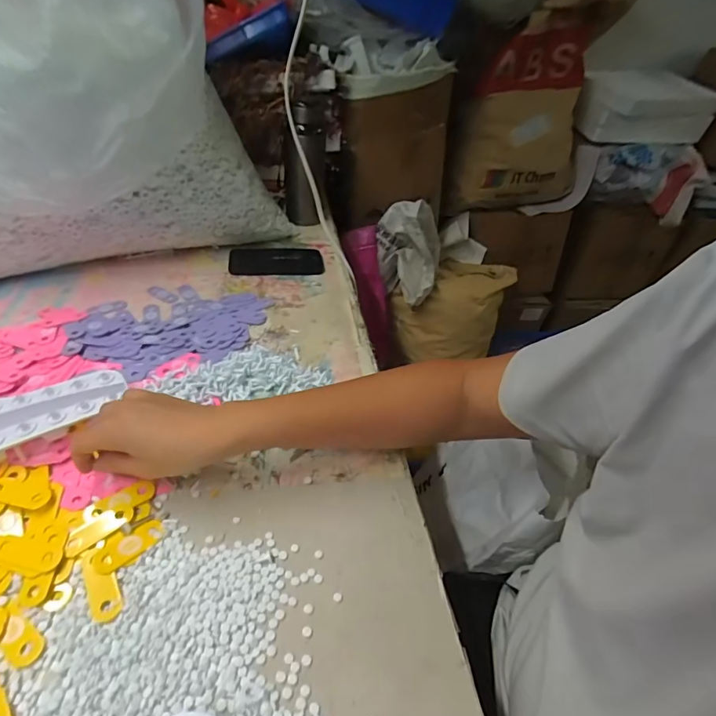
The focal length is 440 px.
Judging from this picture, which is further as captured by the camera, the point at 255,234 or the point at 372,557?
the point at 255,234

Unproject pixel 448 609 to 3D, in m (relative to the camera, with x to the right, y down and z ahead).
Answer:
(0.075, 0.213, 0.380)

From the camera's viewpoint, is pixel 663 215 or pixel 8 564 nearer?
pixel 8 564

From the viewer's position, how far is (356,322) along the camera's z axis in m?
0.673

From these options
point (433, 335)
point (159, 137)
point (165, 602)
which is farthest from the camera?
point (433, 335)

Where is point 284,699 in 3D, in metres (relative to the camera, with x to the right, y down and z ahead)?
(-0.055, 0.249, 0.318)

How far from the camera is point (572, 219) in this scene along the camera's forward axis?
1482mm

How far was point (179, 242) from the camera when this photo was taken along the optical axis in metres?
0.729

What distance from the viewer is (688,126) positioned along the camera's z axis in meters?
1.441

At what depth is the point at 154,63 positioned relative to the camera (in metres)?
0.539

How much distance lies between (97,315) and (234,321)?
19.8cm

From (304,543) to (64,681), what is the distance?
202 mm

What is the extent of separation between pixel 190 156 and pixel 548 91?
115.7 cm

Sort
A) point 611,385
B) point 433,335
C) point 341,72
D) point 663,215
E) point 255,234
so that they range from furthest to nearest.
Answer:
1. point 663,215
2. point 433,335
3. point 341,72
4. point 255,234
5. point 611,385

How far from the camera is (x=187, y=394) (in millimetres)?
508

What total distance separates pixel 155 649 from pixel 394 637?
0.185 metres

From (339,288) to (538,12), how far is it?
103.5cm

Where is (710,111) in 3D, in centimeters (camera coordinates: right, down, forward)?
(105.4, -74.3, 144.0)

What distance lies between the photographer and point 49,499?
1.277 feet

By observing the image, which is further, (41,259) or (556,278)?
(556,278)

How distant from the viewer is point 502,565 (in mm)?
566

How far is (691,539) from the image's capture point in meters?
0.258

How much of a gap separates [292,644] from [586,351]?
309 millimetres
